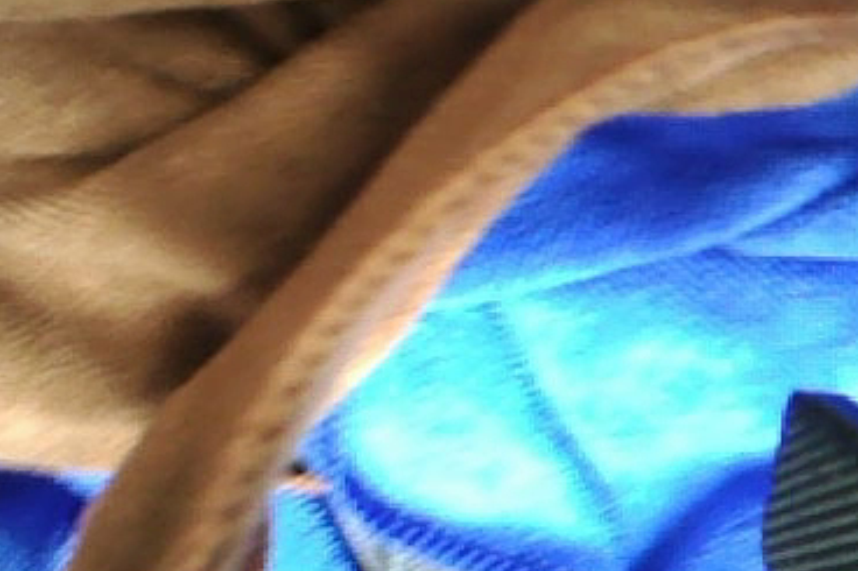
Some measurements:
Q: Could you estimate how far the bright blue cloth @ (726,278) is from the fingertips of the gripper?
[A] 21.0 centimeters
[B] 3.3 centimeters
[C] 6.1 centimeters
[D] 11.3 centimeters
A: C
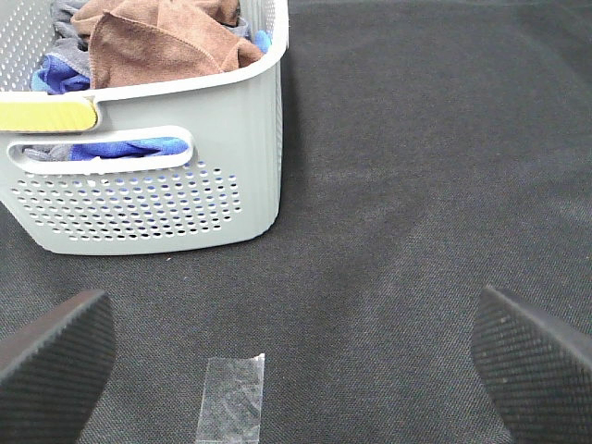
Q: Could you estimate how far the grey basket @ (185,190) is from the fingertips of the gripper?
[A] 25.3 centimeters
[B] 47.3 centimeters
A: A
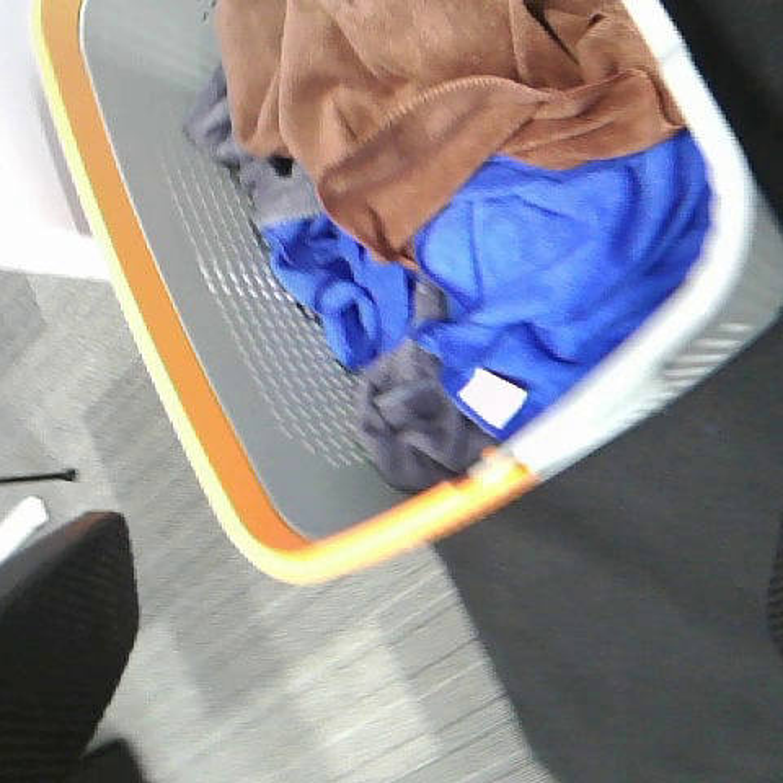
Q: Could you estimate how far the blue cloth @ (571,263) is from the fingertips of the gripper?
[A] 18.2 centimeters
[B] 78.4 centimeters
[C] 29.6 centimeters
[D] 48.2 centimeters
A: C
